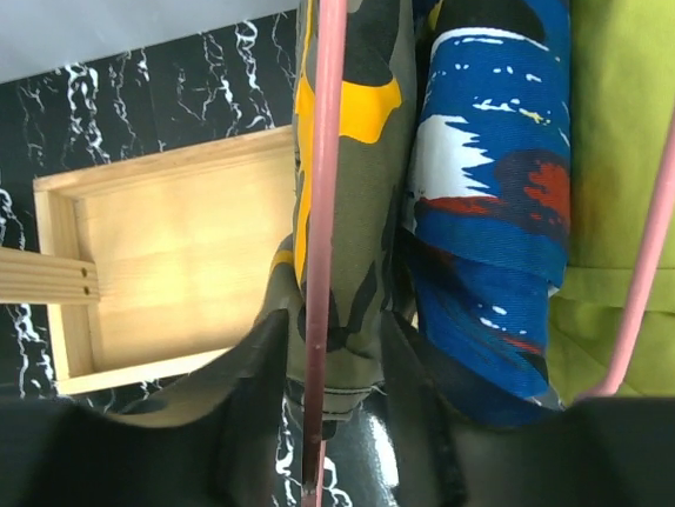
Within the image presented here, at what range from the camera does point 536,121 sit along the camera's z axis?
0.169 metres

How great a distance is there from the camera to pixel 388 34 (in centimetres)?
18.3

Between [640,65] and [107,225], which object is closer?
[640,65]

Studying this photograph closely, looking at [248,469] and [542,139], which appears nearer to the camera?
[248,469]

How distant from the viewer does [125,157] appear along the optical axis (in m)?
0.558

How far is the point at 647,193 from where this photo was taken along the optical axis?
6.23 inches

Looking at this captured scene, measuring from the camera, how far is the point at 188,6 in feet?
1.719

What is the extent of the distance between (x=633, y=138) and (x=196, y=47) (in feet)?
1.765

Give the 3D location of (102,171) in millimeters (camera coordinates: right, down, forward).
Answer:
(-256, -90, 502)

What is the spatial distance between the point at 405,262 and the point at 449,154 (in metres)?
0.053

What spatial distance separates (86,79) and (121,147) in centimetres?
10.3

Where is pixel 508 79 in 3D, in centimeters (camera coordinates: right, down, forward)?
(6.3, -6.4, 16.8)

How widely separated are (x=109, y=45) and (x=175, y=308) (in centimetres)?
33.2

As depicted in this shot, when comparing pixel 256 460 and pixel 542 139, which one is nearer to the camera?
pixel 256 460

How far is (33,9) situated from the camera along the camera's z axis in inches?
18.76

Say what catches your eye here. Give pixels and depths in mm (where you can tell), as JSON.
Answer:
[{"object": "hanger wire", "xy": [325, 149]}, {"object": "camouflage trousers", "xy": [352, 266], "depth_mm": 171}]

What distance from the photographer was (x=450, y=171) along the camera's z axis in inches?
6.98

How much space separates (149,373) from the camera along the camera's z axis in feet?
1.546
